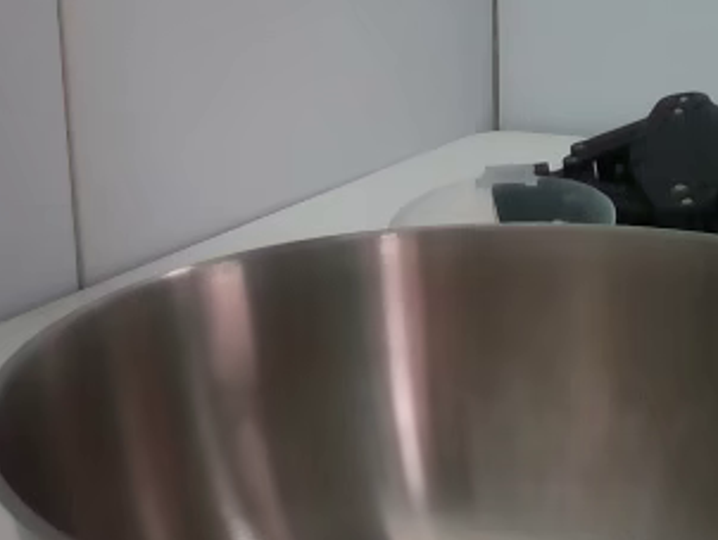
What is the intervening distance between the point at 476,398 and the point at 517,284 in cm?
3.4

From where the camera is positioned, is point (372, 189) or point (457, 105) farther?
point (457, 105)

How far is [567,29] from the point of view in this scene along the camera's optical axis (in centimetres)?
94.2

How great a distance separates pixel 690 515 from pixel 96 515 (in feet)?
0.51

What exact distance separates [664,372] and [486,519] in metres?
0.06

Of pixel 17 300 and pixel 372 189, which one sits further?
pixel 372 189

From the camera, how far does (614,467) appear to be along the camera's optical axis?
1.303 feet

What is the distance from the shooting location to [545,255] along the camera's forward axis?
0.41 m

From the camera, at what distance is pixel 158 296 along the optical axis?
37.2cm

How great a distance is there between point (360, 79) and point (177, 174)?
16.7 centimetres

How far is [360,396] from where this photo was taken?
40.1 cm

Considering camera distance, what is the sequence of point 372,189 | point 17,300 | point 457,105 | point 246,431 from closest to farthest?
point 246,431
point 17,300
point 372,189
point 457,105

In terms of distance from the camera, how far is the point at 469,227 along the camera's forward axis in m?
0.41

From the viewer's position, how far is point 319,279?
40.1 centimetres

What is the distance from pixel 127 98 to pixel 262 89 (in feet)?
0.34

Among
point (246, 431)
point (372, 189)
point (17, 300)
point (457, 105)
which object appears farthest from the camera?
point (457, 105)

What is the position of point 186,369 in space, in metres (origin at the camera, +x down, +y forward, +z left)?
(0.026, 0.373, 0.044)

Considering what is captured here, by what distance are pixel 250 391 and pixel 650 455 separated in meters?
0.11

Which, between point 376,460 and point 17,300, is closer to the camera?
point 376,460

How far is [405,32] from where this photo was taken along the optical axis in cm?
86.8

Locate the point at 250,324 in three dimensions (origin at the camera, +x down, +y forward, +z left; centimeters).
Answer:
(1.5, 38.9, 2.9)

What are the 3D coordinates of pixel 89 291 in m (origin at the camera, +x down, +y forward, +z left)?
(0.010, 0.665, 0.124)

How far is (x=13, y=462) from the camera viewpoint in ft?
0.95
